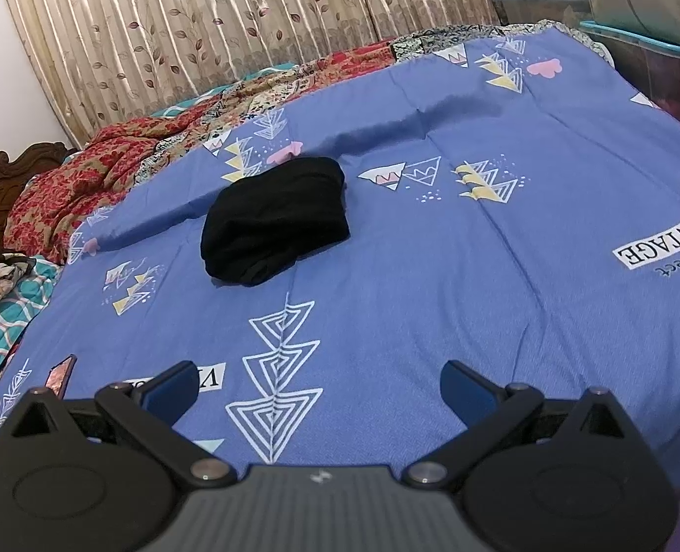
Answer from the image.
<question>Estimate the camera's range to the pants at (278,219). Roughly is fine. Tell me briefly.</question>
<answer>Along the camera's viewing axis, the pants at (278,219) is 18 in out.</answer>
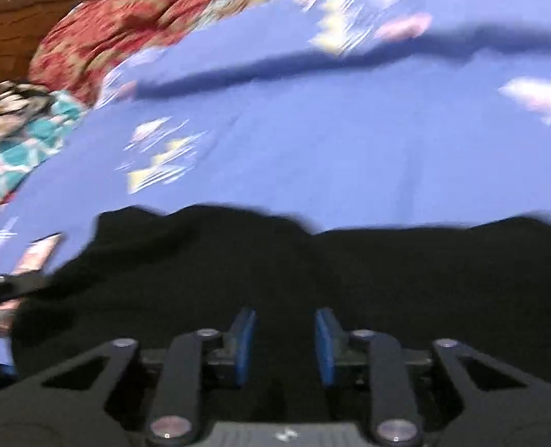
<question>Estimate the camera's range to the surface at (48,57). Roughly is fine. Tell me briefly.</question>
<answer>Along the camera's viewing axis, the surface at (48,57) is 34 in out.</answer>
